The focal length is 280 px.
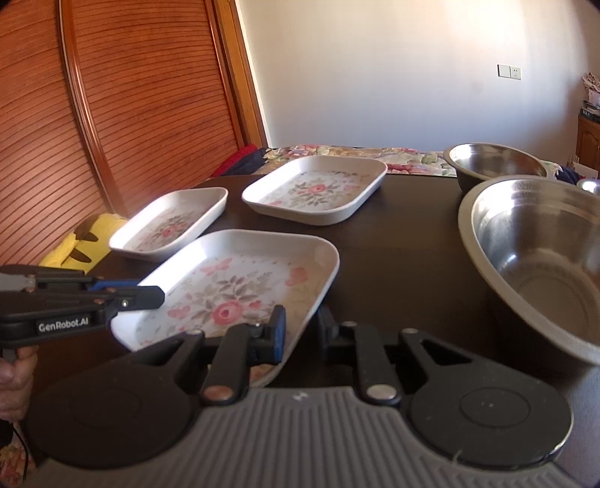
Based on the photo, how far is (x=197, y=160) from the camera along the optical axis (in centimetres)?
101.7

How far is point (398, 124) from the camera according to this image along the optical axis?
5.824 feet

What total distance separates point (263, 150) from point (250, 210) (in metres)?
1.116

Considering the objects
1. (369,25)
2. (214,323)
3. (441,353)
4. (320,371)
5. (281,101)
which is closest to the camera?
(441,353)

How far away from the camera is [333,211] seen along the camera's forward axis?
0.784ft

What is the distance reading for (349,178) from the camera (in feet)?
1.082

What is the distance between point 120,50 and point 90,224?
1.904 feet

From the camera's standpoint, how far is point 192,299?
0.560ft

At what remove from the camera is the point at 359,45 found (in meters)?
1.536

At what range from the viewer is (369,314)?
0.519 feet

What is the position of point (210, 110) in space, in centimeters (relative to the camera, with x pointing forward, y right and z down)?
(103.2, -39.3, -57.4)

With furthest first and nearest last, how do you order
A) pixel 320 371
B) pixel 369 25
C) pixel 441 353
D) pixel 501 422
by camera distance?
pixel 369 25 → pixel 320 371 → pixel 441 353 → pixel 501 422

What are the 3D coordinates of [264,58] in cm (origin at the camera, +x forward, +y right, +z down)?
(183.8, -30.6, -150.0)

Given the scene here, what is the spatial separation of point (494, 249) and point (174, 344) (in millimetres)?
199

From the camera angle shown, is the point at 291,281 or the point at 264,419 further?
the point at 291,281

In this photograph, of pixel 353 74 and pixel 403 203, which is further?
pixel 353 74

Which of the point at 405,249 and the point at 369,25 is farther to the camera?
the point at 369,25

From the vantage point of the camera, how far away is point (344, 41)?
1.557 metres

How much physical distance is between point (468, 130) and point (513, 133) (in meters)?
0.360

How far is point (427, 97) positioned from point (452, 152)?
1750 mm

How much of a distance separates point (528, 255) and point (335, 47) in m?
2.035

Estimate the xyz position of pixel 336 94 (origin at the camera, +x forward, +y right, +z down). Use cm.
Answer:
(182.5, 25.4, -112.6)

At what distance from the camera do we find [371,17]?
1374 millimetres
